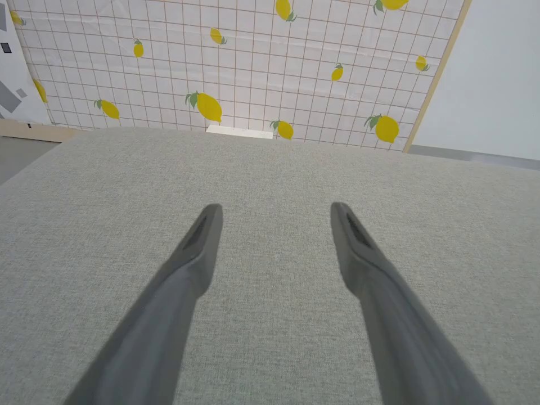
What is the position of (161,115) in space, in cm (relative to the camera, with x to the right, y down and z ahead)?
(-37.1, -30.1, 91.7)

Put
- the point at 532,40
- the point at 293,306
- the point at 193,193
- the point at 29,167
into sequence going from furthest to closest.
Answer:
the point at 532,40, the point at 29,167, the point at 193,193, the point at 293,306

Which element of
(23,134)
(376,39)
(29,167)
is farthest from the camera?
(23,134)

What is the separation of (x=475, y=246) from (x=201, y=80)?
82.4 cm

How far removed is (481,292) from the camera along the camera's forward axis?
0.739 ft

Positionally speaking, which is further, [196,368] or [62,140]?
[62,140]

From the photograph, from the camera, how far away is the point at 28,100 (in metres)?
0.898

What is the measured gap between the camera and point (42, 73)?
32.95 inches

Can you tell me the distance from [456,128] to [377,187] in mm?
1016

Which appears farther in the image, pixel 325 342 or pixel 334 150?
pixel 334 150

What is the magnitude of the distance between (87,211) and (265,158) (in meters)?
0.213

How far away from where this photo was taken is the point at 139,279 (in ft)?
0.684

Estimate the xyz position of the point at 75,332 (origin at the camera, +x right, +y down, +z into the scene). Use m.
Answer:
(-0.127, 0.085, 0.176)

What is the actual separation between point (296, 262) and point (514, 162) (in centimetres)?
139.4

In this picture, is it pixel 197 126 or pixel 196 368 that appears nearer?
pixel 196 368

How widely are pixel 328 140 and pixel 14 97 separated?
3.624 feet

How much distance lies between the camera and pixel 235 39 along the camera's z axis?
0.759 meters

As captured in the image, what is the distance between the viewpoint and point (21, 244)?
227mm

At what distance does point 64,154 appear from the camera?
1.187 feet

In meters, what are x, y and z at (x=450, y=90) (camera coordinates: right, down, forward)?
(0.669, -0.416, 0.996)

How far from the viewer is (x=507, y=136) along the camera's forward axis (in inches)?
43.18

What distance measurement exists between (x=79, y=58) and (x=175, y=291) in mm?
1039

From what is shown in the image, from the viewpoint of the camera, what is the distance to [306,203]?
0.963 ft
